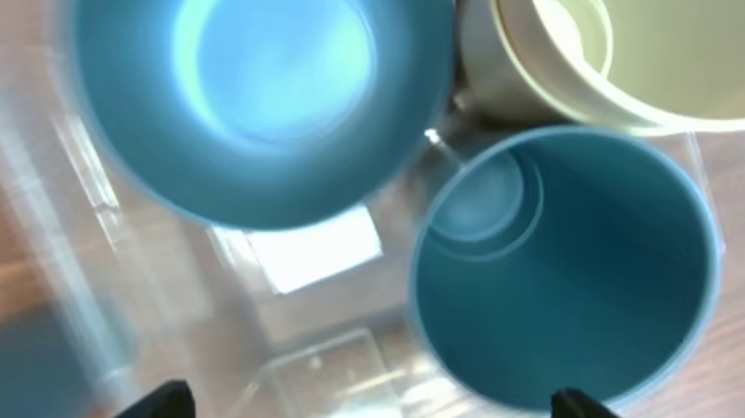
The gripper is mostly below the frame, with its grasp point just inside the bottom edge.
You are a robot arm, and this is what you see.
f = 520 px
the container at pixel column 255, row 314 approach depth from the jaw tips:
21.1 centimetres
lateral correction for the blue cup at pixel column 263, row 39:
left
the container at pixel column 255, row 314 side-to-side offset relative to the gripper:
left by 8.0 centimetres
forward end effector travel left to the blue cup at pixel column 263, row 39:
23.2 centimetres
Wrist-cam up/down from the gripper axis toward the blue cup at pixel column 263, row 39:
up
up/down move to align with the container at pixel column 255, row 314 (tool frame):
down by 13.4 centimetres
